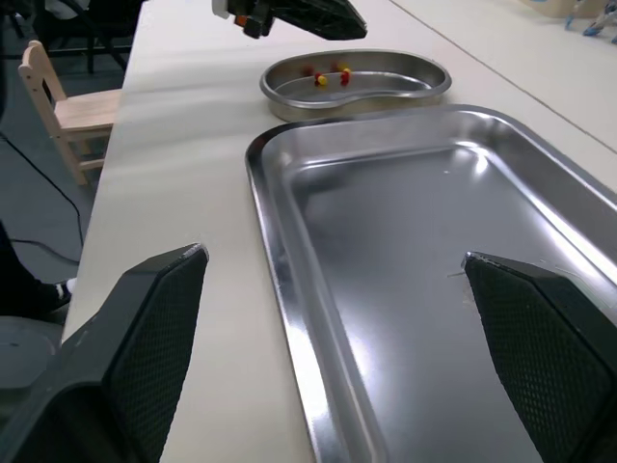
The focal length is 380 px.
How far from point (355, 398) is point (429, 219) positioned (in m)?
0.131

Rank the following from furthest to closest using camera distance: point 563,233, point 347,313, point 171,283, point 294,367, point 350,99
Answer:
point 350,99 → point 563,233 → point 347,313 → point 294,367 → point 171,283

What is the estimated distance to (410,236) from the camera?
0.764 feet

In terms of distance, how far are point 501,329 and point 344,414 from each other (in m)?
0.086

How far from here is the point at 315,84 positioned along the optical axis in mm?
383

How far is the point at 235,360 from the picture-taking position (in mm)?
173

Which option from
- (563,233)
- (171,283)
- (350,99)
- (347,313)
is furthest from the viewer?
(350,99)

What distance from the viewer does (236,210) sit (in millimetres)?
247

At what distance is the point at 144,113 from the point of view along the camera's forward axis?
0.345 meters

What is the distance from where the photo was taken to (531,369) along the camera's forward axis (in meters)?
0.074

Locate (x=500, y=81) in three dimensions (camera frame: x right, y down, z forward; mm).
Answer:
(204, -162, 388)

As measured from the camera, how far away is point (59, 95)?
1.175 metres

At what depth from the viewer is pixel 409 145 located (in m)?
0.297

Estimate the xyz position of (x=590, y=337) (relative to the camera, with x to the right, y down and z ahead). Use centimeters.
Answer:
(4.7, 1.7, 6.2)

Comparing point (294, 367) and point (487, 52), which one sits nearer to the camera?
point (294, 367)

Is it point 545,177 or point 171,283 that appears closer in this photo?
point 171,283

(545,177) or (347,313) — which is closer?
(347,313)

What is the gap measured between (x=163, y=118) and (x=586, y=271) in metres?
0.341

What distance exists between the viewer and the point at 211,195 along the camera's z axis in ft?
0.850

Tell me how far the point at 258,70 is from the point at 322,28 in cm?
11.6

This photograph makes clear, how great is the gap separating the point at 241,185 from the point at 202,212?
0.116ft

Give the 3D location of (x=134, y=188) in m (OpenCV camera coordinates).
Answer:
(-0.122, -0.034, 0.267)

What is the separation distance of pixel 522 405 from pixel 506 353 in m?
0.011
